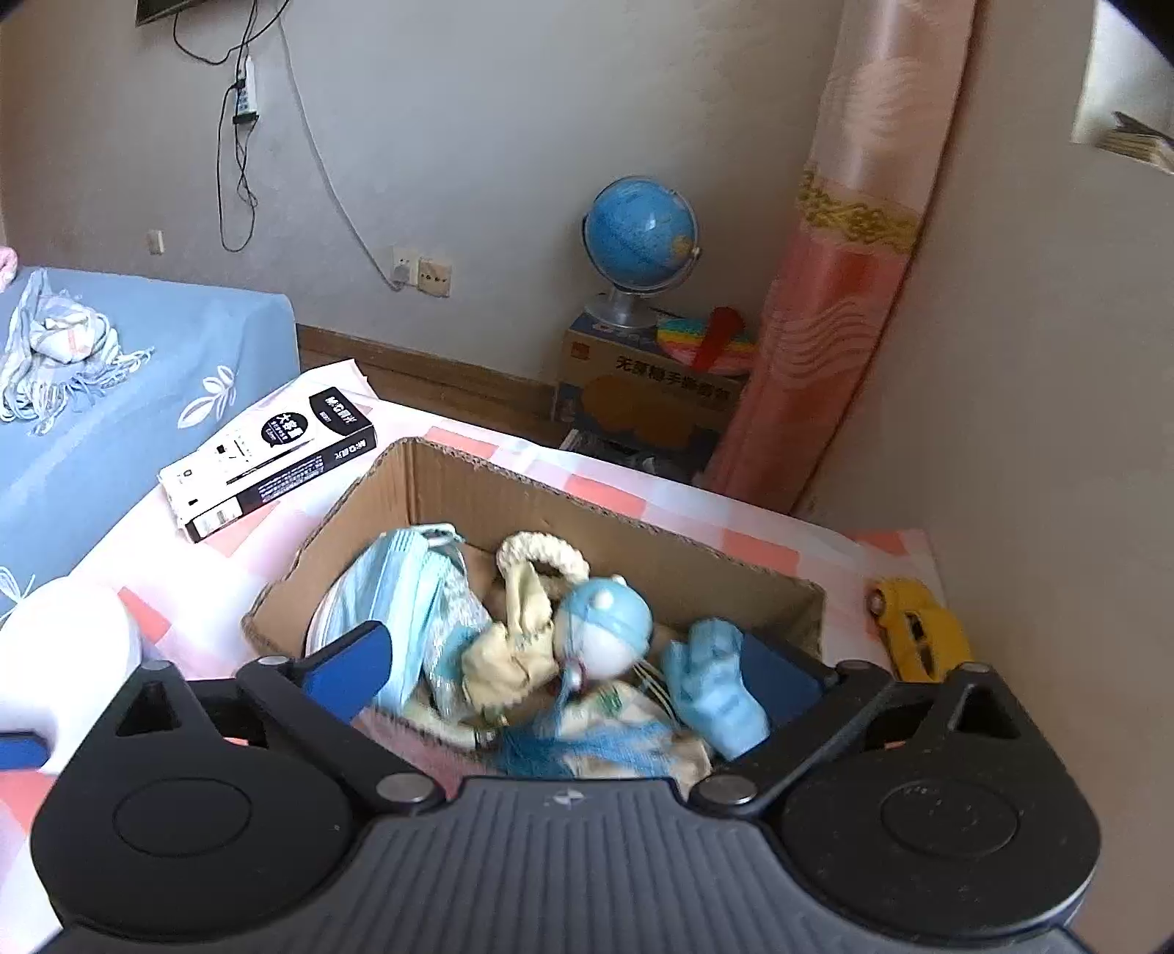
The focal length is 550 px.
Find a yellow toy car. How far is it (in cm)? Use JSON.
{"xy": [918, 632], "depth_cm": 28.2}
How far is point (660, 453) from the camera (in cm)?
103.8
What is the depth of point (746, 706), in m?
0.200
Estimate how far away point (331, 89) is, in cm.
90.7
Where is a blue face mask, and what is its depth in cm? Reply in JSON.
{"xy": [404, 588], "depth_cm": 22.4}
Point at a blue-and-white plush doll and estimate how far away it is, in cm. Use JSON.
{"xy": [606, 632], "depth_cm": 23.9}
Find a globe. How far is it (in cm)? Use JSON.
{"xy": [639, 228], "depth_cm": 82.3}
